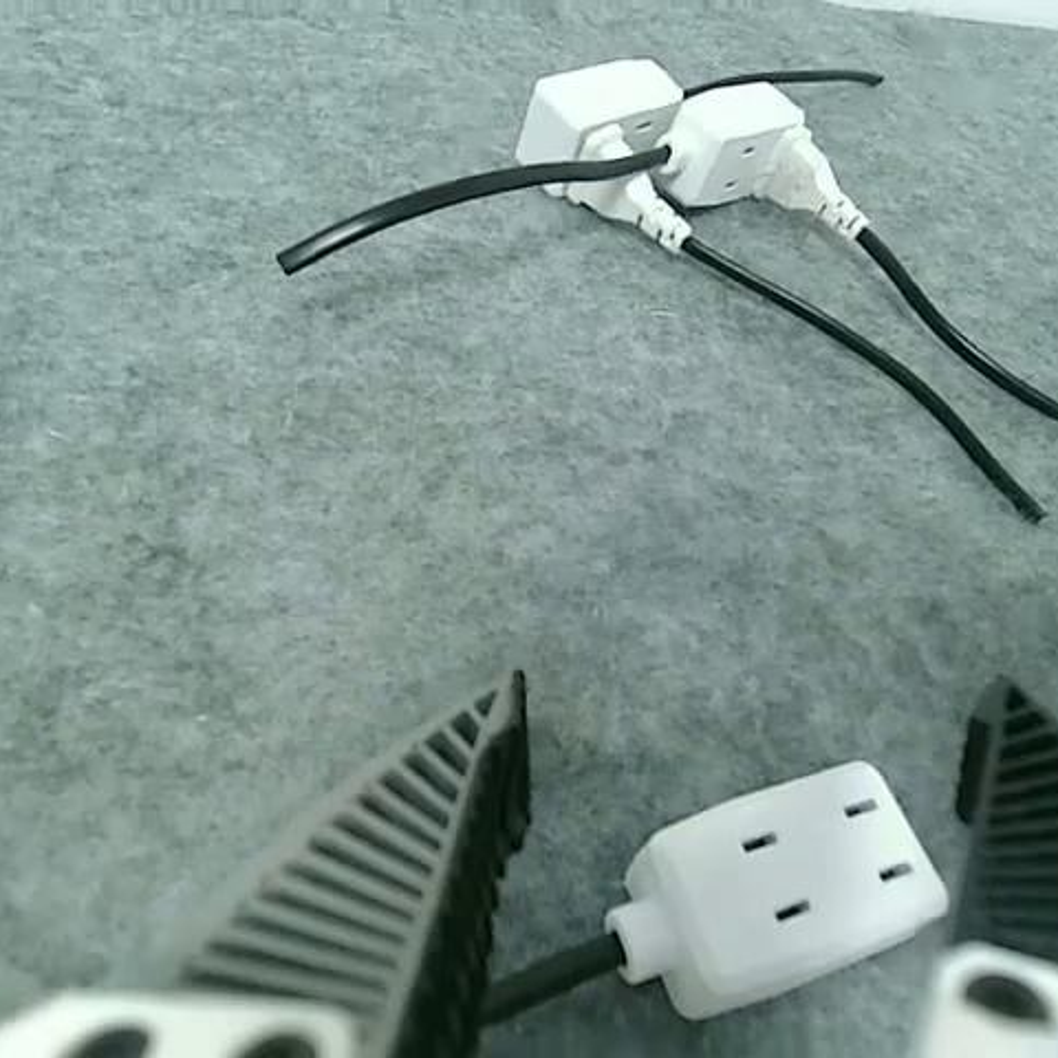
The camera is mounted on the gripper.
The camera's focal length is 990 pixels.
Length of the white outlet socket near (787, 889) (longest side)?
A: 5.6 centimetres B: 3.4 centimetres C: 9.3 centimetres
A
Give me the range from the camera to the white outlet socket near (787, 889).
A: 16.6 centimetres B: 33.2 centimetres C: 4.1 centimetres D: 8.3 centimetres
A
